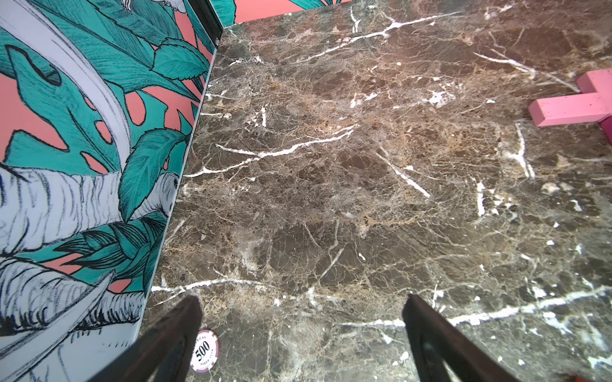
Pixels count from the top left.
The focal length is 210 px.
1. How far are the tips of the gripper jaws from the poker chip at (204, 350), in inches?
9.3
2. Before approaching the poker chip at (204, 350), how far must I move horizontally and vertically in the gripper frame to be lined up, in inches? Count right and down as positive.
-4.5, 7.5
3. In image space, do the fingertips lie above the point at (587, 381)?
yes
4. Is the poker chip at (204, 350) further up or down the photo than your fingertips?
down
